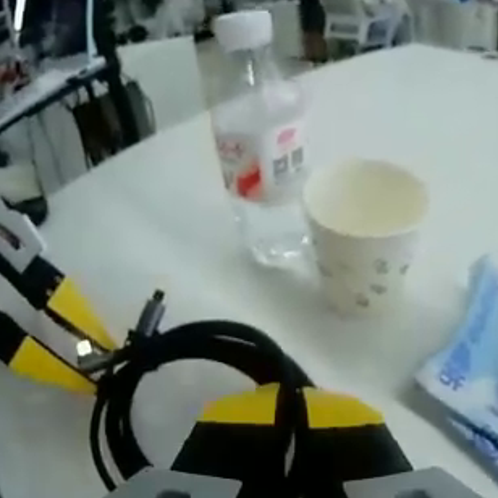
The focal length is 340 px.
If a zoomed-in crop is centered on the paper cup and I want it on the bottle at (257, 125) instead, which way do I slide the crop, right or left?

Left

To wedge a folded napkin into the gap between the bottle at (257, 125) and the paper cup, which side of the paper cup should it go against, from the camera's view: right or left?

Left

